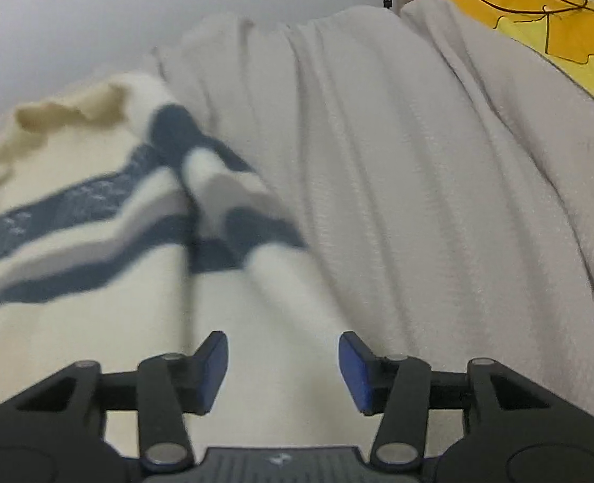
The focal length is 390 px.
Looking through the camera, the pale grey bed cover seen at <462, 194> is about 25.8 cm away.
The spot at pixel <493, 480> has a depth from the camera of 4.6 cm.
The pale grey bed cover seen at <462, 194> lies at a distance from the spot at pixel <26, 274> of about 37.0 cm.
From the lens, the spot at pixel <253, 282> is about 23.6 cm away.
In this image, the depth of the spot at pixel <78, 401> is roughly 6.9 cm.
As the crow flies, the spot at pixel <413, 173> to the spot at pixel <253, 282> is 14.5 cm.
